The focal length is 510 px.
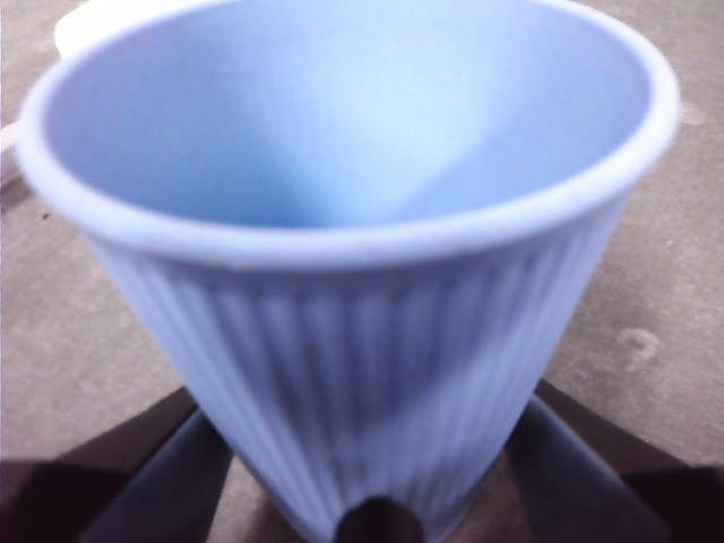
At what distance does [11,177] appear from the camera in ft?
0.733

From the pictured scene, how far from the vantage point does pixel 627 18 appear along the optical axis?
0.998 ft

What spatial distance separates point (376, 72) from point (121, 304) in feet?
0.427

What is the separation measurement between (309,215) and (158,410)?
0.051 m

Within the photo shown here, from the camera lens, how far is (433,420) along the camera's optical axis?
6.8cm

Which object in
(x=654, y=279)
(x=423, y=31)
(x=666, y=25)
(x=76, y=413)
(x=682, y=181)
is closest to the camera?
(x=423, y=31)

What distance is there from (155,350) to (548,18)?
14.8cm

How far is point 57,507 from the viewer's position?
61mm

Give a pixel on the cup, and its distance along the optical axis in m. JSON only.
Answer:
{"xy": [362, 341], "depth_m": 0.053}

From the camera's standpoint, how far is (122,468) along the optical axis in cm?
7.7

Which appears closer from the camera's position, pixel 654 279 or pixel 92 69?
pixel 92 69

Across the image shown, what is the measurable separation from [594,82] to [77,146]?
7.1 cm

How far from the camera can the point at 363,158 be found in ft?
0.365

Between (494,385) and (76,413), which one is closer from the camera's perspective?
(494,385)

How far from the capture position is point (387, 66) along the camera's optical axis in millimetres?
100

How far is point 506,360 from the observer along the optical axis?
64 millimetres

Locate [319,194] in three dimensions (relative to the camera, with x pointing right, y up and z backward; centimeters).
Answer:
(-1.2, 1.7, -11.5)

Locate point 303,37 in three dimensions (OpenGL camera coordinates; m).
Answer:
(-0.013, 0.044, -0.097)
